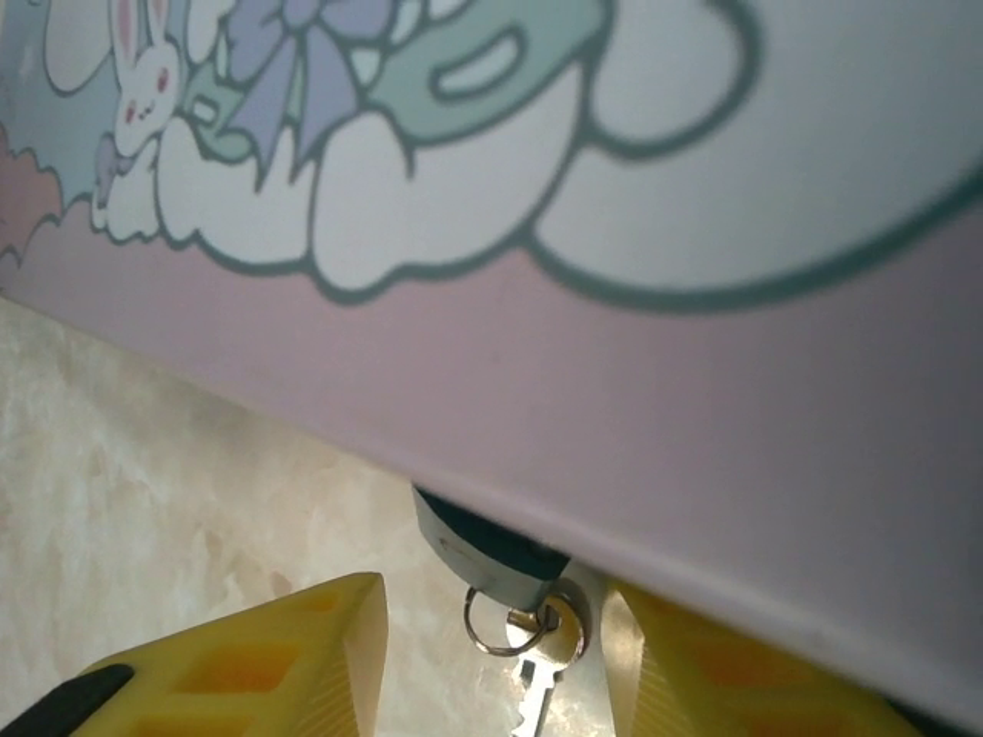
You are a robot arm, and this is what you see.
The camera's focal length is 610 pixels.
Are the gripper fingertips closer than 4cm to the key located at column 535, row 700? yes
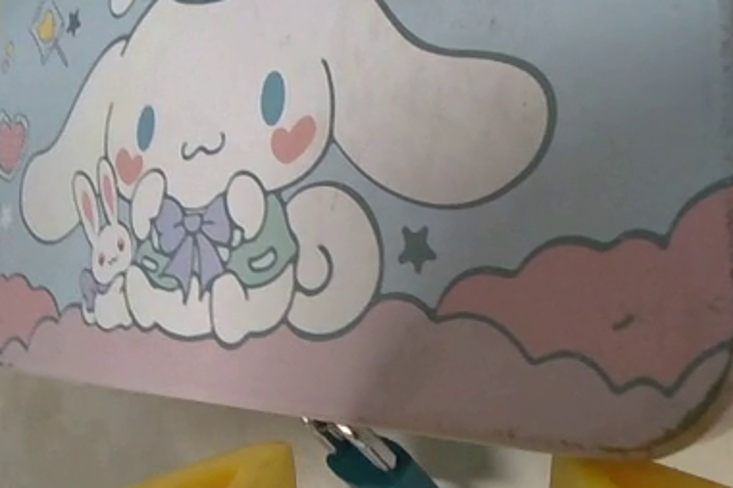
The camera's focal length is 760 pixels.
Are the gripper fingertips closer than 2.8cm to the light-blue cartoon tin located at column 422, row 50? no
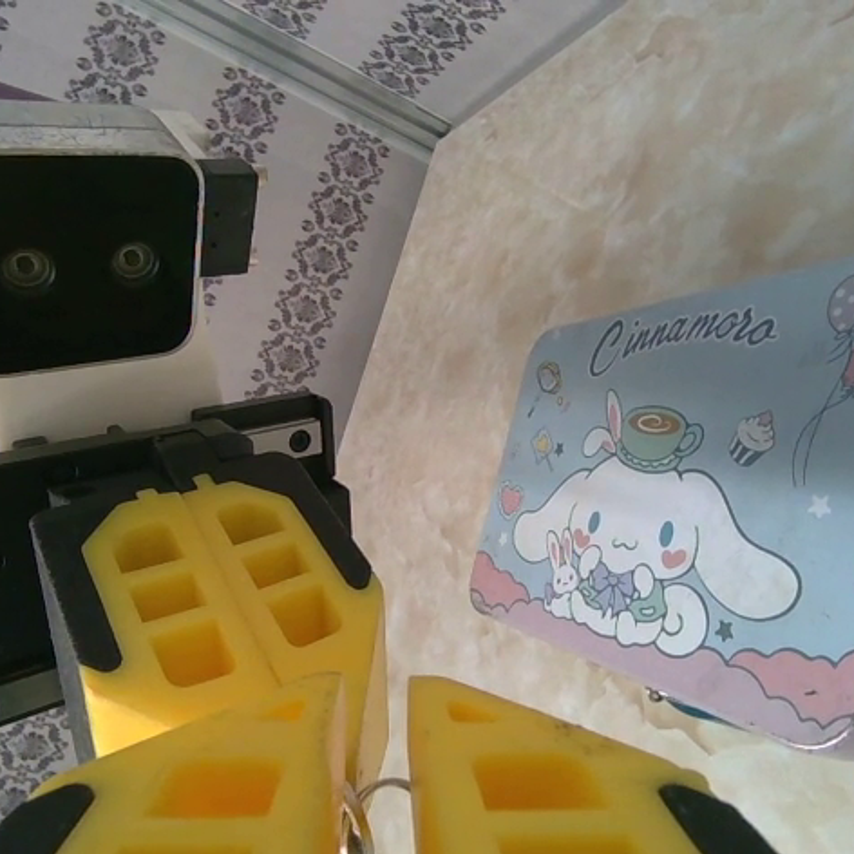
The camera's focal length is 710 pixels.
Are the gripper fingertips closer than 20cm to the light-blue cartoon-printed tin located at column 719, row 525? yes
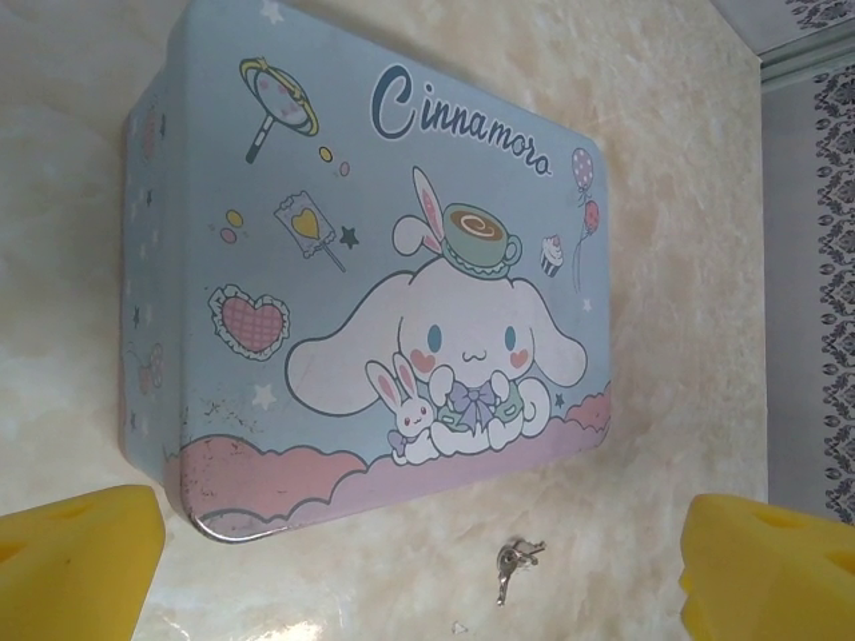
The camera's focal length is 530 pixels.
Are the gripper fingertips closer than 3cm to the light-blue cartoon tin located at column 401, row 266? no
